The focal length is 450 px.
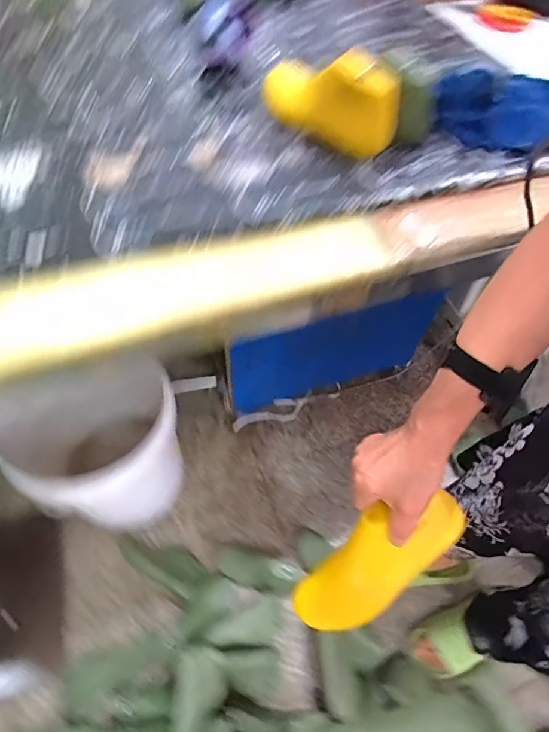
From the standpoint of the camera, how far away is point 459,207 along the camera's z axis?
1.856ft

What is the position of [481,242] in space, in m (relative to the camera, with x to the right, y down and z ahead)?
(0.242, -0.143, 0.528)

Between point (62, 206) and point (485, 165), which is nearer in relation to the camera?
point (62, 206)

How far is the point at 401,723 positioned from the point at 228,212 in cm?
52.5

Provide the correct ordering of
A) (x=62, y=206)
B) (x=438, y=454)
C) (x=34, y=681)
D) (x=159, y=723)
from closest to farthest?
(x=438, y=454)
(x=62, y=206)
(x=159, y=723)
(x=34, y=681)

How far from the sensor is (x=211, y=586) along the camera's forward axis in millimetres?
955

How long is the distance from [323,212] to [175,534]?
0.786 metres

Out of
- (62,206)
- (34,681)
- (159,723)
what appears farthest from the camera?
(34,681)

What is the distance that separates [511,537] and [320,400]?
706 millimetres

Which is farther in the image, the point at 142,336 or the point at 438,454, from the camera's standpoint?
the point at 142,336

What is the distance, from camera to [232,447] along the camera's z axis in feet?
3.710

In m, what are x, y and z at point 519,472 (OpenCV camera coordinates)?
(0.297, 0.129, 0.541)

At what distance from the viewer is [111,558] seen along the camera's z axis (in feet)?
3.232

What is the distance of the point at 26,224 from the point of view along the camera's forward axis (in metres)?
0.505

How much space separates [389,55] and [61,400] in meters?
0.979

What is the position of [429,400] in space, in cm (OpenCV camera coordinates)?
(14.0, 3.2, 40.4)

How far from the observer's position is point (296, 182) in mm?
538

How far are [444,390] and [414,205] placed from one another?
0.267m

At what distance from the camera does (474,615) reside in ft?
2.269

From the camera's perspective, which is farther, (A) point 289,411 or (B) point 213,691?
(A) point 289,411

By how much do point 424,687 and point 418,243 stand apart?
0.879 metres

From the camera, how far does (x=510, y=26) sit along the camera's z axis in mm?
987

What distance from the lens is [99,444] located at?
1.067 m
